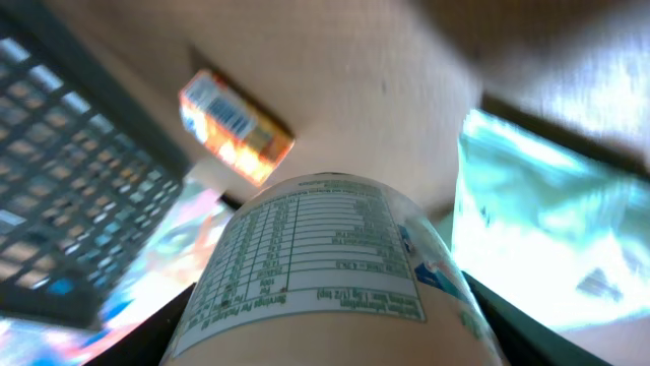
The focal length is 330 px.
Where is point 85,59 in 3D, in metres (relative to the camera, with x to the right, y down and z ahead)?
(-0.255, -0.132, 0.352)

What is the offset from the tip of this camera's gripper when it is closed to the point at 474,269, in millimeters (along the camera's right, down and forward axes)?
(60, 0, 34)

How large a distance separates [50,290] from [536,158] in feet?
1.710

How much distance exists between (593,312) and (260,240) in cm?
11.7

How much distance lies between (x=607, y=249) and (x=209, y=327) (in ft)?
0.364

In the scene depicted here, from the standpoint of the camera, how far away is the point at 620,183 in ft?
0.296

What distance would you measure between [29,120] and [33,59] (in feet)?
0.194

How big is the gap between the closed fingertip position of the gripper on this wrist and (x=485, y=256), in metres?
0.067

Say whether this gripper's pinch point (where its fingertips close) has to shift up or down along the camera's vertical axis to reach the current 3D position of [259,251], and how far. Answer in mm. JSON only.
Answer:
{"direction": "up", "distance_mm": 21}

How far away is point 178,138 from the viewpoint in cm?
45.5

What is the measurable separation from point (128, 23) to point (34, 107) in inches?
7.36

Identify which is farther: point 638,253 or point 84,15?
point 84,15

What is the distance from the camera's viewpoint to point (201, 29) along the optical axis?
17.3cm

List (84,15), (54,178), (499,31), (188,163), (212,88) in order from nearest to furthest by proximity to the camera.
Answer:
(499,31) < (212,88) < (84,15) < (54,178) < (188,163)

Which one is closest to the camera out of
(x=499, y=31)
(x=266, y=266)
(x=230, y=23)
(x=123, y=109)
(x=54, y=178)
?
(x=266, y=266)

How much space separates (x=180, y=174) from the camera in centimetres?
52.1

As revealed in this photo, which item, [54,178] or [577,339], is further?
[54,178]

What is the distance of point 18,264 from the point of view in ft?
1.184

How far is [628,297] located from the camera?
0.331ft

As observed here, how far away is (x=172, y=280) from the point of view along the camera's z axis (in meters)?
1.091

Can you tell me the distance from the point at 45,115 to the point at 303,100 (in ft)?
1.057

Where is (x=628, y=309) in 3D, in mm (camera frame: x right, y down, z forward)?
(98, 41, 104)

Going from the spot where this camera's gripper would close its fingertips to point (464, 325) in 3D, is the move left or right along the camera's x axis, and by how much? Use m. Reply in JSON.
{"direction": "right", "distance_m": 0.025}

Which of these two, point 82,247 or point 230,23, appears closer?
point 230,23

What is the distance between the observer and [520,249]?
0.362ft

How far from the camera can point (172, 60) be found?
0.233 m

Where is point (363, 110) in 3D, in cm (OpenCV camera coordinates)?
(1.8, -3.2, 14.6)
